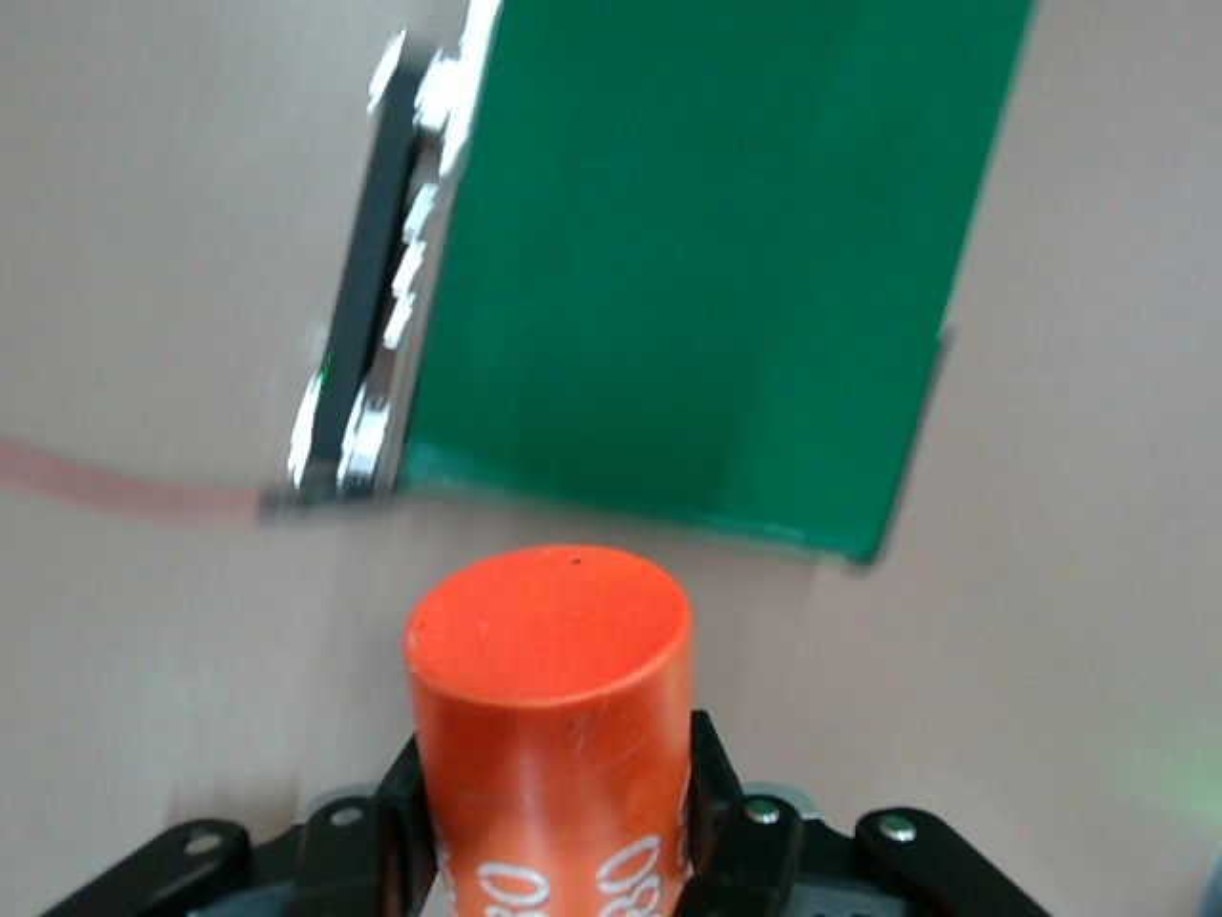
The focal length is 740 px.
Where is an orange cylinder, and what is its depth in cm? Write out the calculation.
Location: (548, 654)
Edge pixels: (417, 731), (688, 731)
Size in the image = 688 − 417 = 271 px
Real size ≈ 4.5 cm
Distance from the camera = focal length × real size / size in the image = 740 × 4.5 / 271 = 12.3 cm
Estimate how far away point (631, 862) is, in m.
0.12
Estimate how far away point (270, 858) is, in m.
0.11
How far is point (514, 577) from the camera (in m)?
0.14
